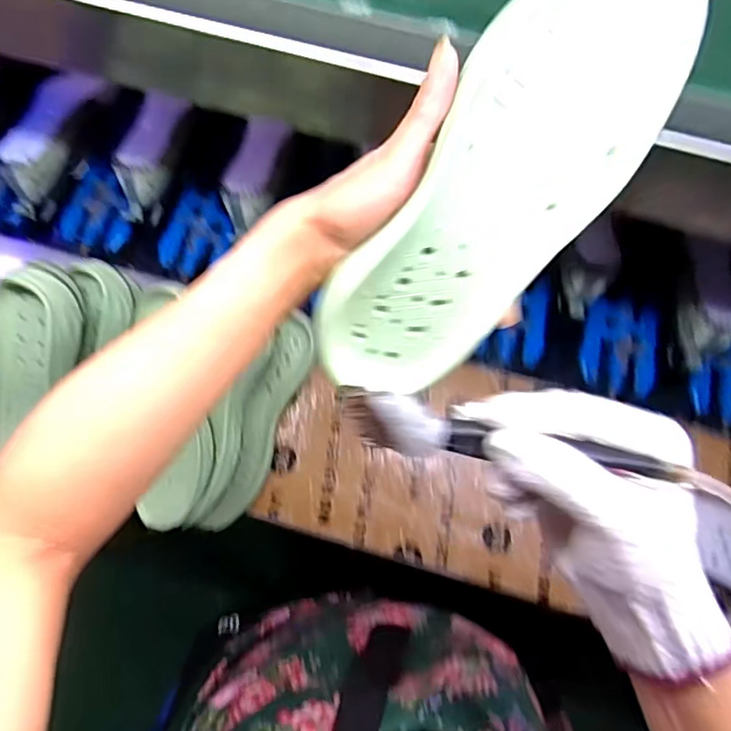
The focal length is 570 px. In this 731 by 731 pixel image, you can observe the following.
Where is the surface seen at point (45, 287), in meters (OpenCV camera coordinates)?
(-0.279, -0.067, 0.476)

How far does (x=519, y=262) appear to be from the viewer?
29.6 cm

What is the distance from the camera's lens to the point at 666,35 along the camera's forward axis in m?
0.25

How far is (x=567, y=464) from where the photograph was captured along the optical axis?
274 mm

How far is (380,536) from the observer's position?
25.06 inches

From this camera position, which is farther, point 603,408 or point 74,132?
point 74,132

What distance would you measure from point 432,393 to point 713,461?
1.012 ft

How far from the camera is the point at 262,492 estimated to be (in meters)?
0.63

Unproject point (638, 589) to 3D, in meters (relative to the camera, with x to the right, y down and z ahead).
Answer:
(0.122, 0.100, 0.274)

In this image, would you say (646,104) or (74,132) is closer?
(646,104)

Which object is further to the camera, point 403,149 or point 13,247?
point 13,247

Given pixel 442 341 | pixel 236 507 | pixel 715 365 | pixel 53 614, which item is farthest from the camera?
pixel 715 365

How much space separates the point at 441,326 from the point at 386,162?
9.4 cm

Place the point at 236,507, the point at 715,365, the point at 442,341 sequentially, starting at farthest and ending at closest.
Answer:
the point at 715,365
the point at 236,507
the point at 442,341

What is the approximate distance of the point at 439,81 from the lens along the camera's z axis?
25.8 centimetres

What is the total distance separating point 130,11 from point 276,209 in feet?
0.59

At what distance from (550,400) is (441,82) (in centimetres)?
16.2

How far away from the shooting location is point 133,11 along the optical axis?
34.5 centimetres

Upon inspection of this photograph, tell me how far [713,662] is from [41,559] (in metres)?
0.31

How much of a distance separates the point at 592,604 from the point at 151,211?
630mm

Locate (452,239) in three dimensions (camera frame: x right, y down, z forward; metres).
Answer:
(0.045, -0.066, 0.299)

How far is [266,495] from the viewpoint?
63.5 centimetres

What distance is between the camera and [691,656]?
28.1 cm
